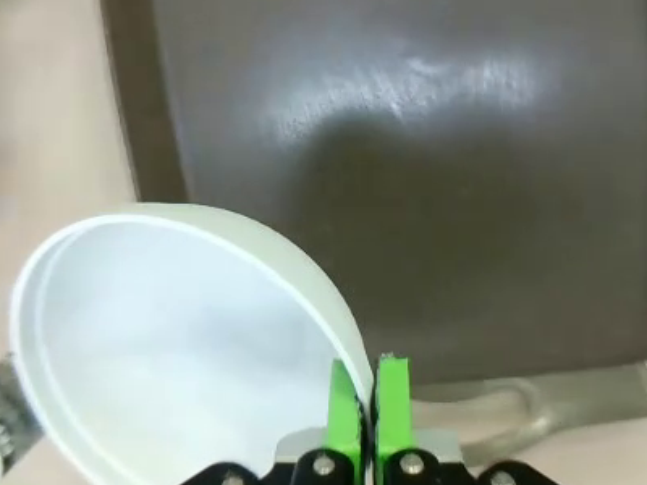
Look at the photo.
### Quick one: depth of the pale grey-blue bowl at pixel column 162, row 337? A rough figure will do. If something is missing from the image, reply 'null'.
0.18 meters.

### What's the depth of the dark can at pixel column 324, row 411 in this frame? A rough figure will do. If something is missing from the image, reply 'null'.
null

